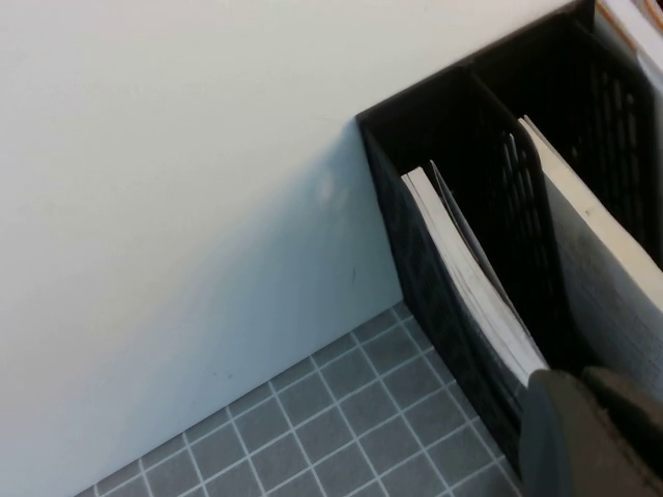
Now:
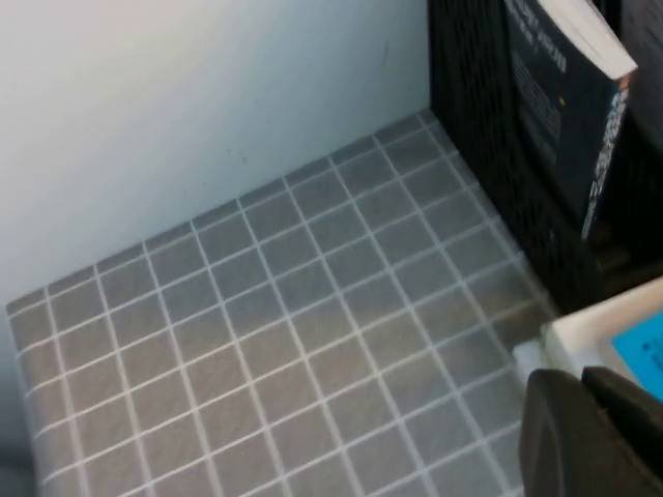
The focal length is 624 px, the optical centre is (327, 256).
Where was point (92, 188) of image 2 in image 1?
[87, 434]
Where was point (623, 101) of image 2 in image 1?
hidden
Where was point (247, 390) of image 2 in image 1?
out of view
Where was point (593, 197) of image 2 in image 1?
hidden
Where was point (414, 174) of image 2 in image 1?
[393, 373]
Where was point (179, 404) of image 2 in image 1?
out of view
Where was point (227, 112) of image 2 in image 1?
[210, 352]
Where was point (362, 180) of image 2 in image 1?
[345, 380]
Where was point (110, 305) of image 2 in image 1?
out of view
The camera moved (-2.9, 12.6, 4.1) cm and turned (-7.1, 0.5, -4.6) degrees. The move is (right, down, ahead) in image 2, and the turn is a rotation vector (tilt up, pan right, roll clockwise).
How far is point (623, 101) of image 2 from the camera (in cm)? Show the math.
In image 1: hidden, so can't triangulate
Estimated depth ~ 30.6 cm
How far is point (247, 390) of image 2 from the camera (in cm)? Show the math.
In image 1: out of view, so can't triangulate
Estimated depth ~ 53.5 cm
